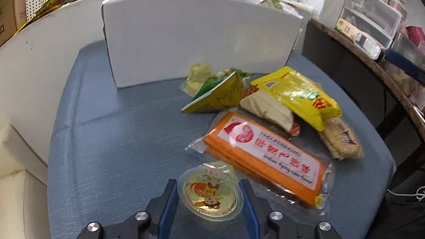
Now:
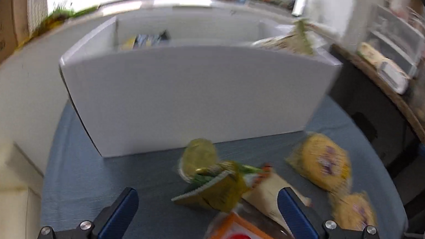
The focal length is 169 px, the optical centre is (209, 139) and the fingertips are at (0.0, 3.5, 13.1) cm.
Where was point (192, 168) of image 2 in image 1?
[195, 85]
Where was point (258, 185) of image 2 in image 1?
[251, 94]
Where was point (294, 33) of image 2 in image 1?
out of view
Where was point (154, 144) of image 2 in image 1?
[162, 73]
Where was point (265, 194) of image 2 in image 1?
[257, 100]
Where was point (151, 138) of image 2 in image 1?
[161, 66]
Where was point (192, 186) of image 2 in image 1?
[203, 91]
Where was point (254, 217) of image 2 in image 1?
[251, 115]
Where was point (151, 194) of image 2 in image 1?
[162, 106]
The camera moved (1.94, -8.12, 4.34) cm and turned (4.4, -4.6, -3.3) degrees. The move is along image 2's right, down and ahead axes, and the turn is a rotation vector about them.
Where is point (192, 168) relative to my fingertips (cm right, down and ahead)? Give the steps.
Same point in image 1: (195, 85)
Lens distortion: small
With the camera's turn undone = (195, 85) rotated by (-4.4, 4.6, 3.3) degrees = (211, 99)
Parallax in y = 99 - 168 = -69 px
Pixels from centre = 99 - 139 = -40 px
Depth = (focal length * move down - pixels from centre * move ahead) / parallax = (169 * (-8.12) - (-40) * 4.34) / (-69) = (-1372.28 - (-173.6)) / (-69) = -1198.68 / (-69) = 17.4 cm
Right of the camera = (x - centre x) * depth / focal length = (192 - 209) * 17.4 / 169 = -1.8 cm
Down from the camera = (y - centre y) * depth / focal length = (168 - 139) * 17.4 / 169 = 3.0 cm
From the fingertips = (right, down, depth) - fingertips = (-1.8, 3.0, 17.4) - (0.0, 3.5, 13.1) = (-1.8, -0.5, 4.3) cm
If I closed now, would that point be between the fingertips? no
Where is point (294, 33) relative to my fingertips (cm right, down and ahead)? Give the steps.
Same point in image 1: out of view, so can't triangulate
Depth by eye: about 15.9 cm
Right of the camera: about 10.6 cm
Down from the camera: about -13.1 cm
From the fingertips = (right, down, depth) - fingertips = (10.6, -13.1, 15.9) - (0.0, 3.5, 13.1) = (10.6, -16.6, 2.8) cm
If I closed now, would that point be between the fingertips? no
